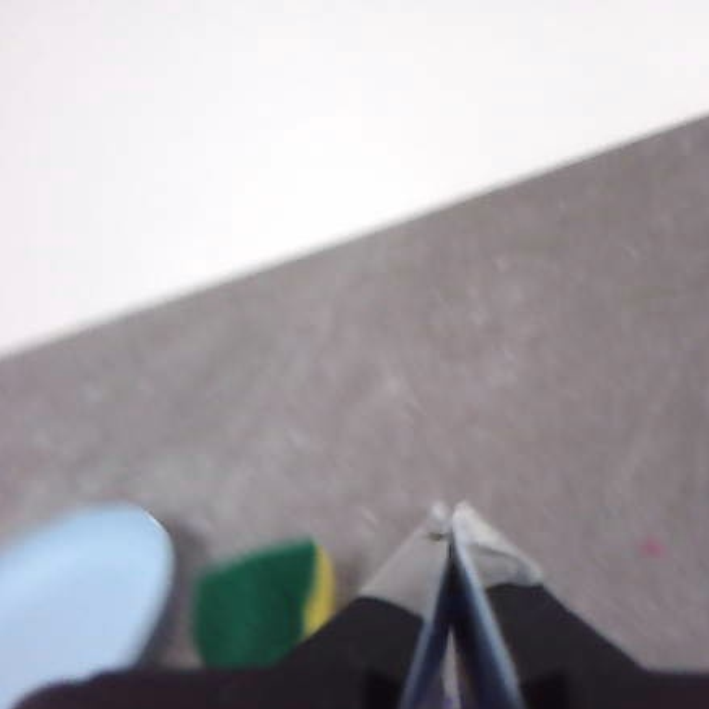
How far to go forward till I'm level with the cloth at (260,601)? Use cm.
The remaining forward travel before the fingers are even with the cloth at (260,601) is 16.2 cm.
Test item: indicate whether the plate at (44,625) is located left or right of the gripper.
The side of the gripper that the plate at (44,625) is on is the left.
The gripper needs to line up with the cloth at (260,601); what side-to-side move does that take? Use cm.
In the left-right direction, the cloth at (260,601) is displaced from the claw by 8.7 cm to the left.
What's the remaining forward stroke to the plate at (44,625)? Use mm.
Moving straight along its axis, the tool tip reaches the level of the plate at (44,625) after 236 mm.
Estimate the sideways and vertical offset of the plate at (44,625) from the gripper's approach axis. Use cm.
Aligning the claw with the plate at (44,625) in the end effector's frame takes 23.8 cm to the left and 21.3 cm down.
